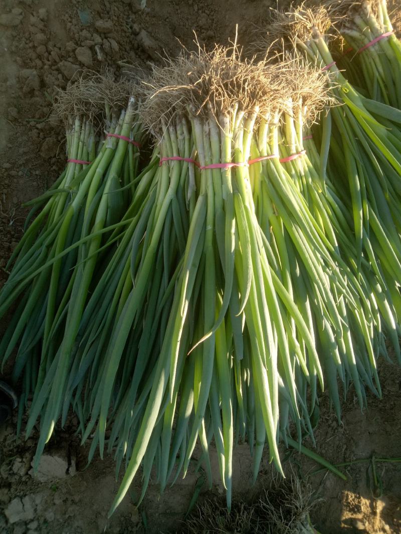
Query: What's the bundle of green onions seen at (222, 278)'s width?
Result: ~33.4 cm
Query: If I'm looking through this camera, how far away is the bundle of green onions seen at (222, 278)?
Result: ~58.9 cm
